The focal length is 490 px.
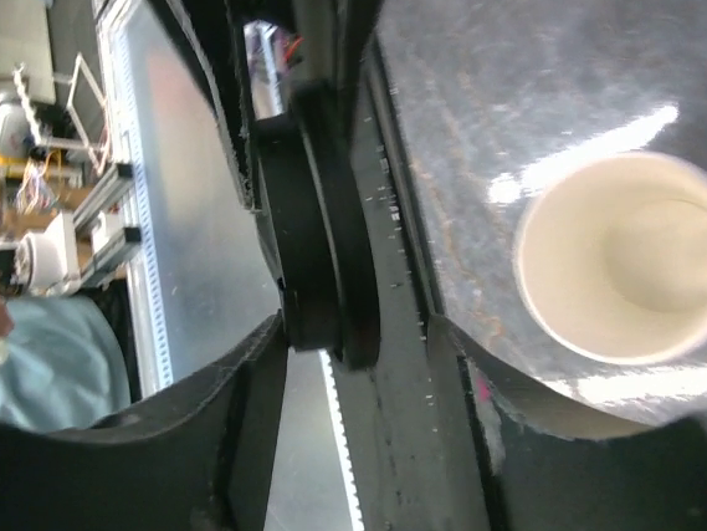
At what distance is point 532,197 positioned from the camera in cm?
31.9

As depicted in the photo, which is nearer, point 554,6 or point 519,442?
point 519,442

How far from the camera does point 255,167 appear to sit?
0.404ft

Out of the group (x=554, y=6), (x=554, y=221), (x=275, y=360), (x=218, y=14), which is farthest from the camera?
(x=554, y=6)

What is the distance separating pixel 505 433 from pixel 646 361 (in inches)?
6.26

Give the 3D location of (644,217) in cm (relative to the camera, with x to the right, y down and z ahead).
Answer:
(16.5, -2.8, 27.0)

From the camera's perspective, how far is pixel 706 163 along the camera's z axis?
0.250 metres

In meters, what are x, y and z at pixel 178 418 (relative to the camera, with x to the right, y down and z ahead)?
(-0.027, 0.023, 0.075)

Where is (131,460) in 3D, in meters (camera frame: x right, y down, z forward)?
(-0.021, 0.019, 0.047)

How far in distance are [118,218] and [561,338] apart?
0.789 meters

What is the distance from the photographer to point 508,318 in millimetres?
334

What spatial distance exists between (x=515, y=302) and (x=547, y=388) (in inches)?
9.94

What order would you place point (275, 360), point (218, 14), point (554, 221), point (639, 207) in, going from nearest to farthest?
point (218, 14)
point (275, 360)
point (554, 221)
point (639, 207)

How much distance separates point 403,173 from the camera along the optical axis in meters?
0.397

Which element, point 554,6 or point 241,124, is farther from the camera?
point 554,6

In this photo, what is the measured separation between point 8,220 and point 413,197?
332.2 cm

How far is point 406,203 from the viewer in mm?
396

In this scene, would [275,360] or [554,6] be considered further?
[554,6]

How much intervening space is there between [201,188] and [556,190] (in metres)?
0.511

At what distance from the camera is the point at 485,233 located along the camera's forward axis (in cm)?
34.6

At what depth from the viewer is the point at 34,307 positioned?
90.9 cm

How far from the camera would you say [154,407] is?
0.270 ft

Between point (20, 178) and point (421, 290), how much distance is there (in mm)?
3728
